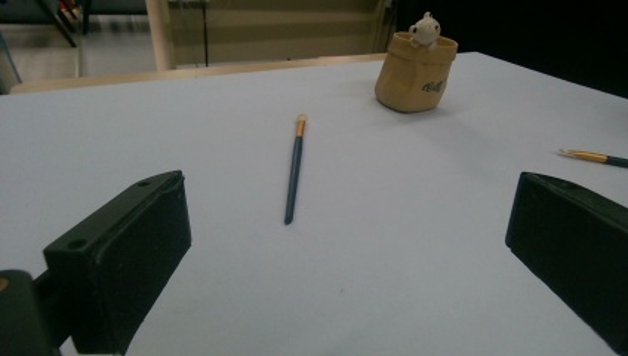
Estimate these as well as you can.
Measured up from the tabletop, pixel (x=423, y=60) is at 6.2cm.
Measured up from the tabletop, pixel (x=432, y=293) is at 0.0cm.
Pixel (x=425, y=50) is 7.2cm above the tabletop.
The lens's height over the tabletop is 15.0cm.
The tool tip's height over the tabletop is 8.4cm.
